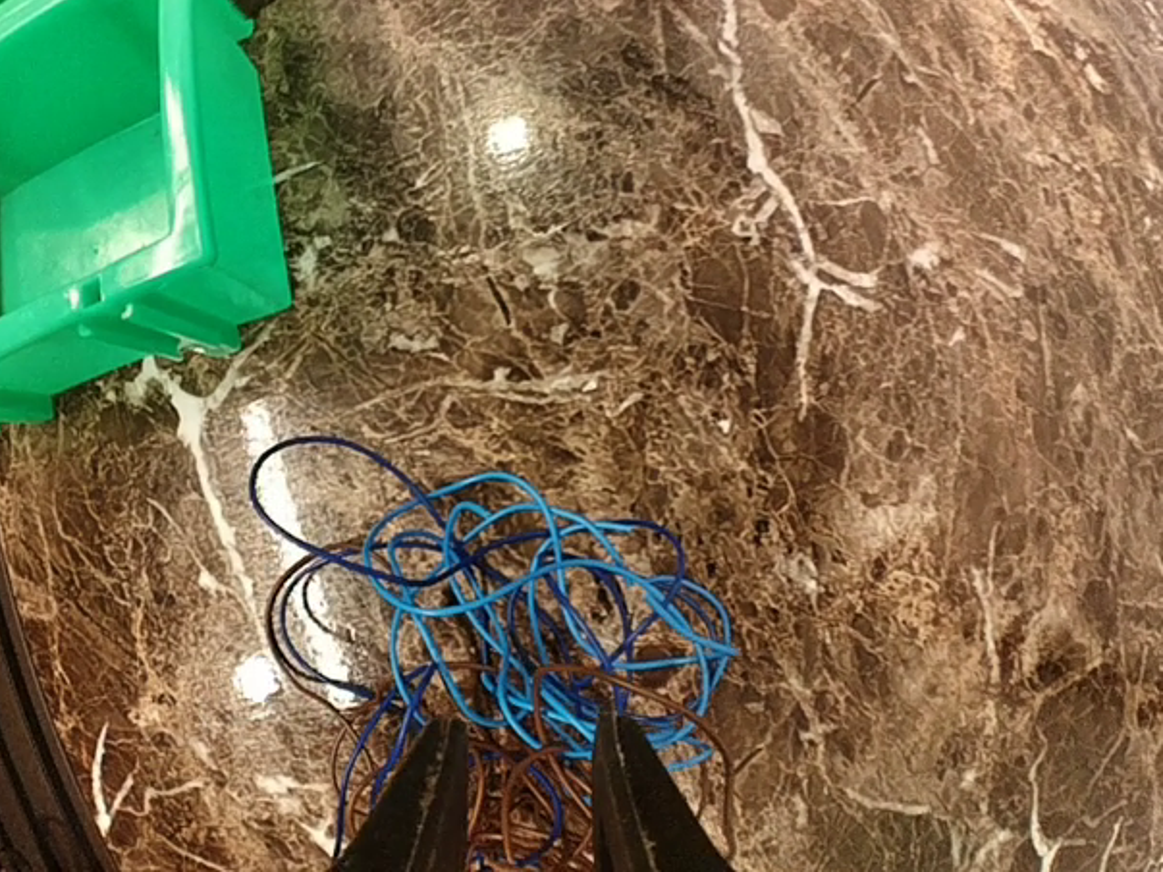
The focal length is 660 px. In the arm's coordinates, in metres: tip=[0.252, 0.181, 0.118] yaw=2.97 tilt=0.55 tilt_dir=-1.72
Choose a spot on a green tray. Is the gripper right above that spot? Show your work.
Green tray: pixel (93, 80)
Spot straight below the gripper: (537, 612)
Offset right in the picture ≈ -0.157 m
Offset up in the picture ≈ 0.181 m
Picture right, in the arm's axes = (cos(yaw), sin(yaw)) = (cos(2.97), sin(2.97)) = (-0.985, 0.171)
Picture up, in the arm's axes = (-sin(yaw), cos(yaw)) = (-0.171, -0.985)
Move = offset right × picture right + offset up × picture up = -0.157 × (-0.985, 0.171) + 0.181 × (-0.171, -0.985) = (0.124, -0.205) m
Goal = tip + move = (0.252, 0.181) + (0.124, -0.205) = (0.376, -0.024) m
Length of the move = √(0.124² + (-0.205)²) = 0.240 m
Lined up (within 0.02 m)? 0.240 ≥ 0.02, so no
